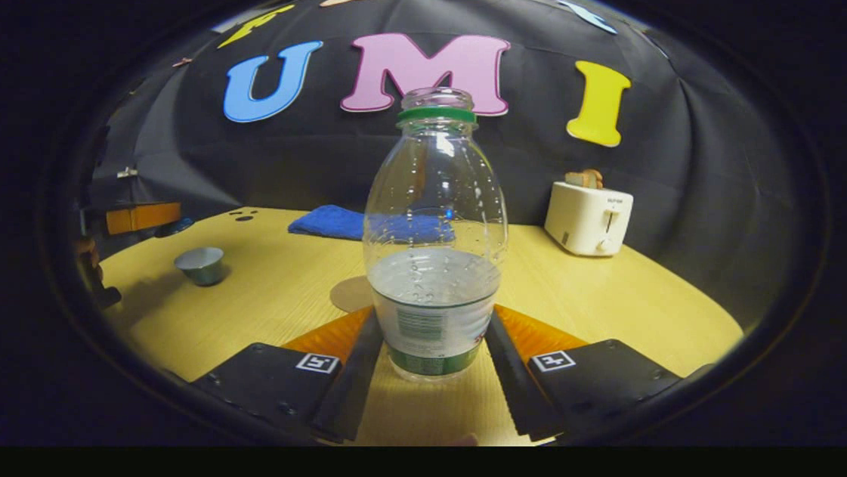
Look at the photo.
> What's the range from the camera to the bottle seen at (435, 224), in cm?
9.2 cm
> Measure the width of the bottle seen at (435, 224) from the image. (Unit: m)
0.061 m
